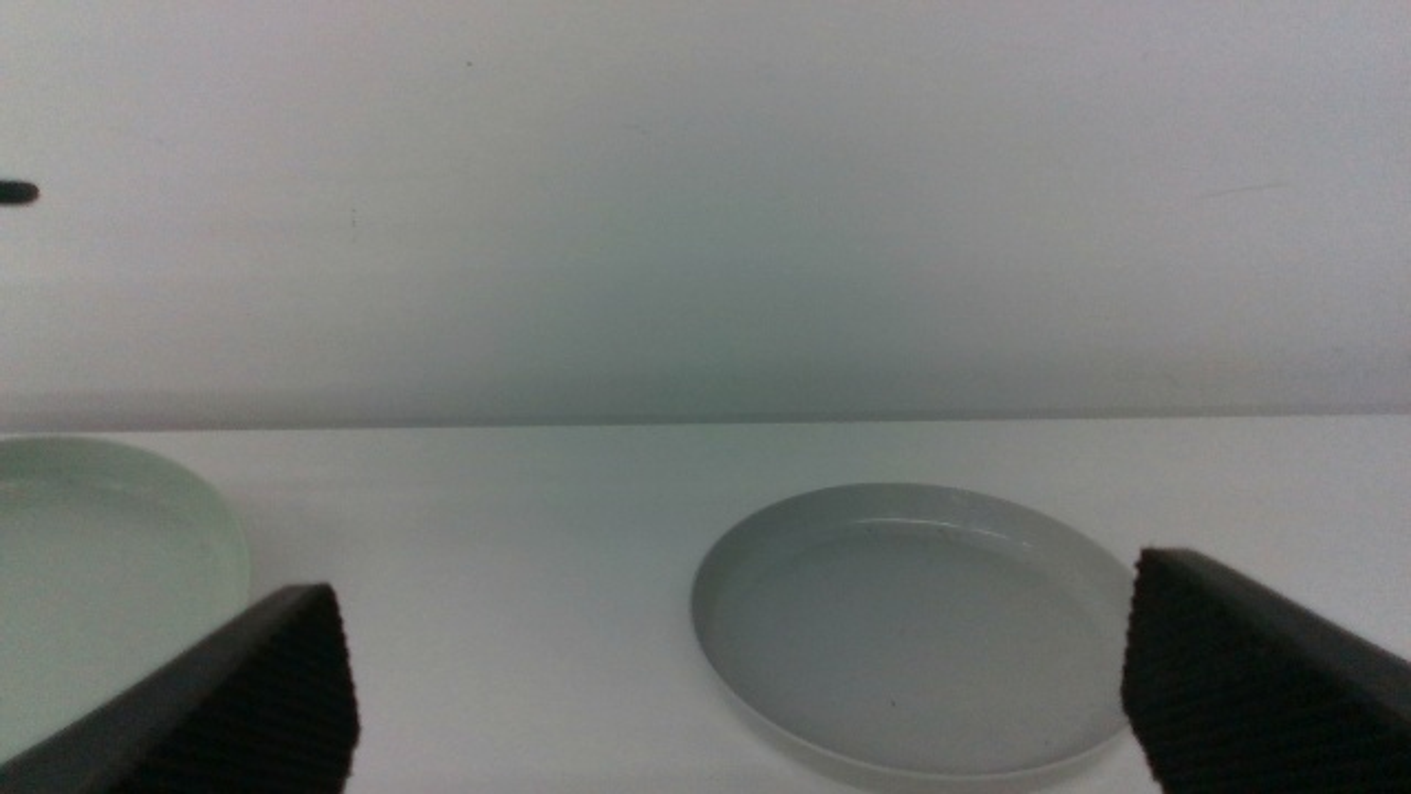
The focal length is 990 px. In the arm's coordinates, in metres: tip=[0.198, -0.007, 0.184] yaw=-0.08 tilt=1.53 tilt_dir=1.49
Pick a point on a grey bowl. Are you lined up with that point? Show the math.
Grey bowl: pixel (916, 618)
Where the gripper would land if lowered straight down: below the image
Error right in the image ≈ 0.088 m
Error up in the image ≈ 0.277 m
Image right, in the arm's axes = (cos(yaw), sin(yaw)) = (cos(-0.08), sin(-0.08)) = (0.997, -0.080)
Image up, in the arm's axes = (-sin(yaw), cos(yaw)) = (0.080, 0.997)
Move = error right × image right + error up × image up = 0.088 × (0.997, -0.080) + 0.277 × (0.080, 0.997) = (0.110, 0.269) m
Goal = tip + move = (0.198, -0.007) + (0.110, 0.269) = (0.308, 0.262) m
Length of the move = √(0.110² + 0.269²) = 0.291 m
Lined up (within 0.02 m)? 0.291 ≥ 0.02, so no
